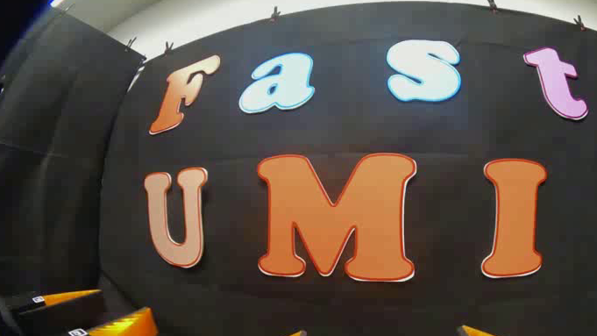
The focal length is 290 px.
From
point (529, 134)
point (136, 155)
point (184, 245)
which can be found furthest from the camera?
point (136, 155)

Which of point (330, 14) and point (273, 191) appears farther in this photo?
point (330, 14)

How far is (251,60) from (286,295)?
0.764 m

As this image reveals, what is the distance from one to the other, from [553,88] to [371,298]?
768 millimetres

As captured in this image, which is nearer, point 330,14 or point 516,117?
point 516,117

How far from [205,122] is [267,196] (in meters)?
0.346

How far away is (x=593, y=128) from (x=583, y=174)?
0.165 meters

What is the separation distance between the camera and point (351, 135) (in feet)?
2.031

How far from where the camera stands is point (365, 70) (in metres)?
0.664

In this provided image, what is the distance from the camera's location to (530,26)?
54.2 cm

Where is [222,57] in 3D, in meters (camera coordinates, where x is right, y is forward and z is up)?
(-0.281, 0.878, 0.431)

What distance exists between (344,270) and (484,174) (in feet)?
1.247

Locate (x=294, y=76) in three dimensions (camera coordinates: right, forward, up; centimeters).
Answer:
(-2.2, 74.3, 28.4)

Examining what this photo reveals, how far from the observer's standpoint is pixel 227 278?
0.679 meters

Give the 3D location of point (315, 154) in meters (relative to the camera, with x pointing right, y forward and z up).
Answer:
(0.037, 0.639, 0.034)

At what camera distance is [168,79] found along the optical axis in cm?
95.4

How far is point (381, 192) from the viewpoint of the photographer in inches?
21.79

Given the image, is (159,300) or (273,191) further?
(159,300)

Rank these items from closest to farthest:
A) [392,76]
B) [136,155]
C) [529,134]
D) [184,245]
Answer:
[529,134] → [392,76] → [184,245] → [136,155]

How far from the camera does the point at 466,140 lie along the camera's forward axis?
51.9 centimetres

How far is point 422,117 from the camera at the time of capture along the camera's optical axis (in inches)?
22.43

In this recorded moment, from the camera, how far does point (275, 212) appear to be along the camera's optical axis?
64.2 centimetres

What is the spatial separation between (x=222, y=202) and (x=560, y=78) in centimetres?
98.8
